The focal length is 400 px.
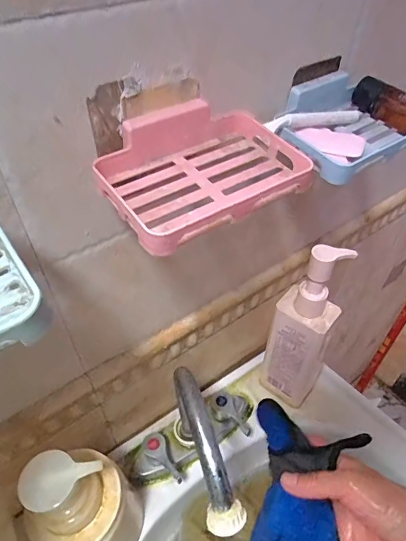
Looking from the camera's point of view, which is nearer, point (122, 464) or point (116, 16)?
point (116, 16)

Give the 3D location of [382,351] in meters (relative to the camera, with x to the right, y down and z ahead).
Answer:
(0.454, 0.205, 1.003)

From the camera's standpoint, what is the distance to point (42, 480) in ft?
1.070

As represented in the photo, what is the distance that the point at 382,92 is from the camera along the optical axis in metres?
0.334

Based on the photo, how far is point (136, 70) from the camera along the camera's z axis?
0.233 meters

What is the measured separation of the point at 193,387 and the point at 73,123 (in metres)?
0.238

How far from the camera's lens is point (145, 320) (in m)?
0.398

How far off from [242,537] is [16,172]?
0.521 meters

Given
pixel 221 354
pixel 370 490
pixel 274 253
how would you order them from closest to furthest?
pixel 370 490 < pixel 274 253 < pixel 221 354

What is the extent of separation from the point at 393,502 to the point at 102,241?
1.020 ft

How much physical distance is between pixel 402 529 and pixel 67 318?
0.316 m

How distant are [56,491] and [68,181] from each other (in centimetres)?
25.0

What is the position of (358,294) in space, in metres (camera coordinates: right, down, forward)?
(0.322, 0.049, 0.815)

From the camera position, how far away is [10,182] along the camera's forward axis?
0.230m

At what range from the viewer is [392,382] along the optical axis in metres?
1.335

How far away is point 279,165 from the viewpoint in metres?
0.274

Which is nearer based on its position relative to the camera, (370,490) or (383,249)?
(370,490)

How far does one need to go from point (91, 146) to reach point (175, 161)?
0.186 feet

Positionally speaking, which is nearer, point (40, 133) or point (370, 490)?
point (40, 133)

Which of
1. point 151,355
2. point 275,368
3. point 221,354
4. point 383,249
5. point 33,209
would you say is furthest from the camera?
point 383,249

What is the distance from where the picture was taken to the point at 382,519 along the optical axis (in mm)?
316

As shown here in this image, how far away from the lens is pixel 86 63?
0.214m

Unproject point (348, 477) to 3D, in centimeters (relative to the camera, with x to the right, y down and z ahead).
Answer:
(12.2, 17.4, 33.2)
